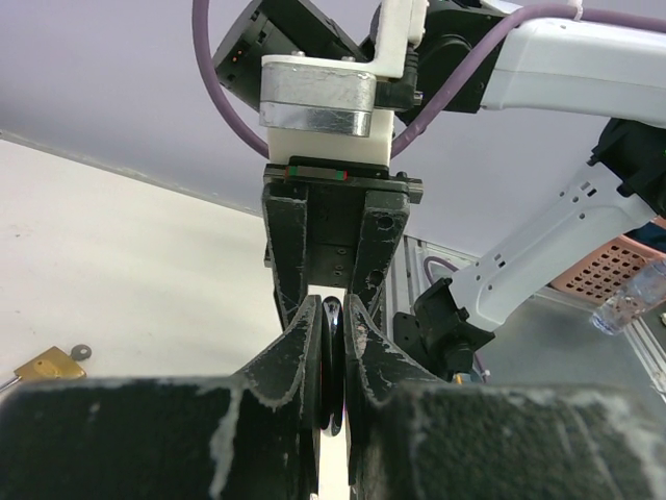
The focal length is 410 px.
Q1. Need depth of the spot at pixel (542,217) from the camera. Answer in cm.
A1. 39.9

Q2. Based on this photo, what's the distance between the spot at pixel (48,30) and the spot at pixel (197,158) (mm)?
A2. 269

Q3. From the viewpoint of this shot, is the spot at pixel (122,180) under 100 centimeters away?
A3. yes

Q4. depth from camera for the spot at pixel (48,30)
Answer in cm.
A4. 59.1

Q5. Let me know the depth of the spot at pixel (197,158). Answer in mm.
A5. 711

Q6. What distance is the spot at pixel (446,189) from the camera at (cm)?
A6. 72.1

